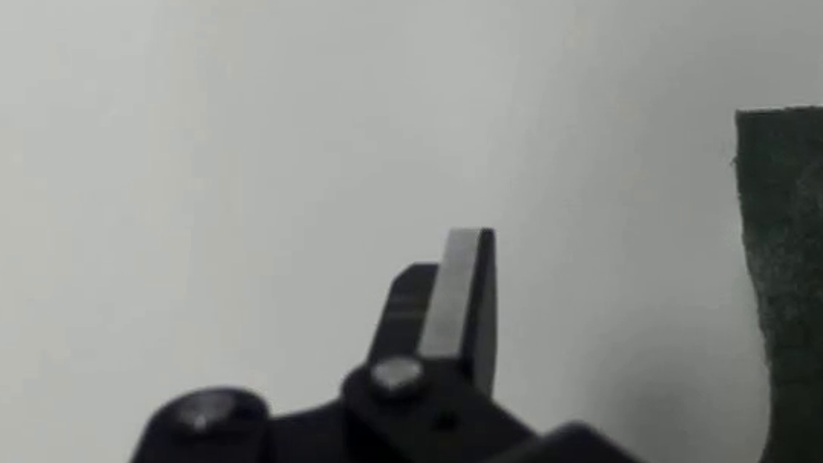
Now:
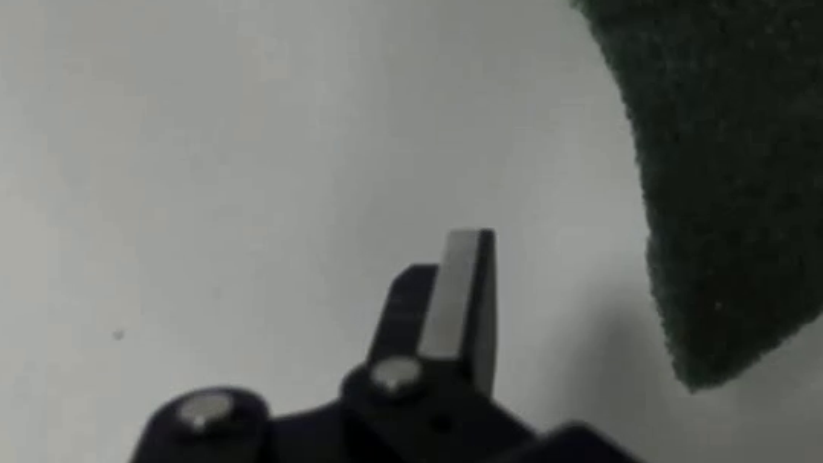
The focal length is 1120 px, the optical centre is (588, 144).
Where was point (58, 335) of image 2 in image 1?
hidden
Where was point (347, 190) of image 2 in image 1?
[585, 368]
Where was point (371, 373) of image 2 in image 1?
on the gripper
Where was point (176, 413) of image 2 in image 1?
on the gripper
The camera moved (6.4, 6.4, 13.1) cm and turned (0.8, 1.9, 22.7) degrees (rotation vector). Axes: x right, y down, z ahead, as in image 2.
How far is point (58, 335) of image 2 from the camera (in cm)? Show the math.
Same point in image 1: hidden, so can't triangulate
Depth ≈ 18.8 cm
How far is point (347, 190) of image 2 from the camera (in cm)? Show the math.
Same point in image 1: (585, 368)
Lens distortion: small
Corrected for the turn = (585, 368) rotated by (-0.8, -1.9, -22.7) degrees = (639, 375)
Parallax in x = 639 - 347 = 292 px
Pixels from centre = 639 - 588 = 51 px
Depth = (focal length × move right - pixels from centre × move ahead) / parallax = (1120 × 6.4 - 51 × 13.1) / 292 = (7168 - 668.1) / 292 = 6499.9 / 292 = 22.3 cm
